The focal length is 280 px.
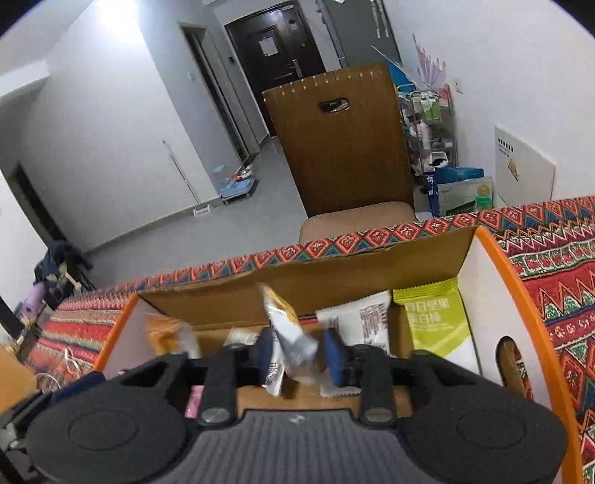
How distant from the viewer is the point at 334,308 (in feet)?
0.740

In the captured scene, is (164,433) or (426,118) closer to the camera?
(164,433)

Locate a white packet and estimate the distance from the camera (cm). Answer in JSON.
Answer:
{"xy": [357, 324], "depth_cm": 20.5}

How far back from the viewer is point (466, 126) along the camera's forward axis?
1.141 m

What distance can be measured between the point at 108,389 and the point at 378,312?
0.187 metres

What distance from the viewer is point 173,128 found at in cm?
205.4

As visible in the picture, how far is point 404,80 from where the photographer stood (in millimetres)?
1576

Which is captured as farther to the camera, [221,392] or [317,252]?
[317,252]

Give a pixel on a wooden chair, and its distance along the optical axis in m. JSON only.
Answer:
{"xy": [346, 149], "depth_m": 0.776}

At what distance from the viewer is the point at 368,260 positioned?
202mm

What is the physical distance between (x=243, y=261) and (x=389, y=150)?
0.637m

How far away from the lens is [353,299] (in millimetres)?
225

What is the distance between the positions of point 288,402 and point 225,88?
382.7cm

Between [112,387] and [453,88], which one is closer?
[112,387]

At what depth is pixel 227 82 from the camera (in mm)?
3018

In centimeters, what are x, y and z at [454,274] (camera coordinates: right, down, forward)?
(12.6, 0.5, 19.9)

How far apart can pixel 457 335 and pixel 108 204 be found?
351.4cm

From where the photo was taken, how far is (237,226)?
83.35 inches

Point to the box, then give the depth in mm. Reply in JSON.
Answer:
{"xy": [498, 257], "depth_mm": 143}

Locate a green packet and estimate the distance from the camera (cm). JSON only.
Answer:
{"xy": [435, 324], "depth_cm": 17.8}

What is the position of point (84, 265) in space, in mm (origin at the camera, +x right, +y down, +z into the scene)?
(-1826, -31, 1845)
